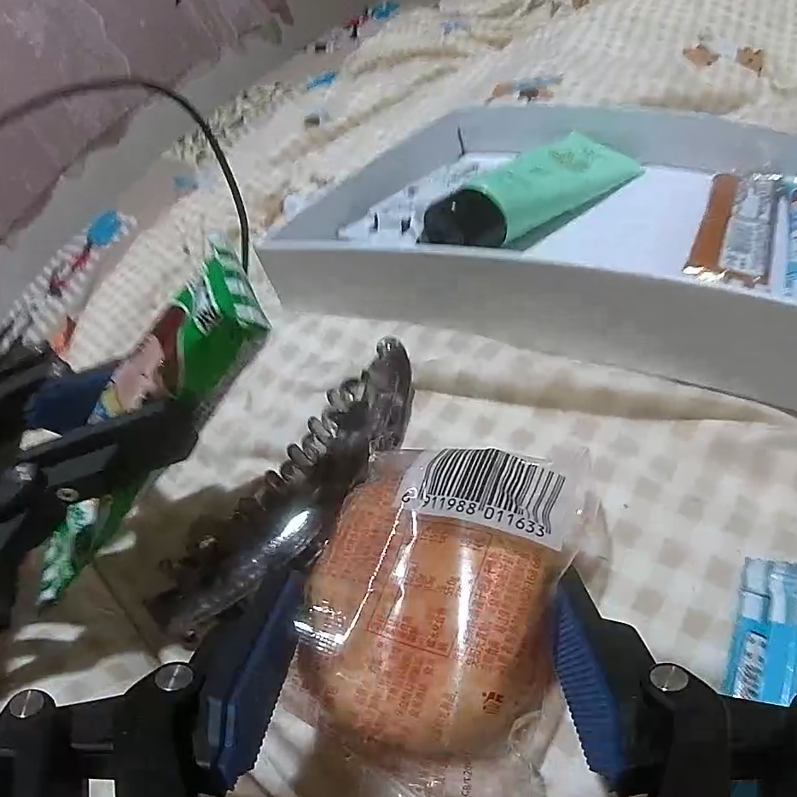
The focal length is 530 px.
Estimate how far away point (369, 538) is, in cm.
11.4
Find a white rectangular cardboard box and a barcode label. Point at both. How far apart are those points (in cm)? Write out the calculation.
White rectangular cardboard box: at (756, 346), depth ~ 12.6 cm
Barcode label: at (495, 488), depth ~ 11.2 cm
Gap in the image plane ~ 8.7 cm
Depth gap = 12.6 - 11.2 = 1.4 cm
Total distance = sqrt(gap in the image plane**2 + depth gap**2) = sqrt(8.7**2 + 1.4**2) = 8.8 cm
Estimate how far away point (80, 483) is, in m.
0.111
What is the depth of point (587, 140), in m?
0.268
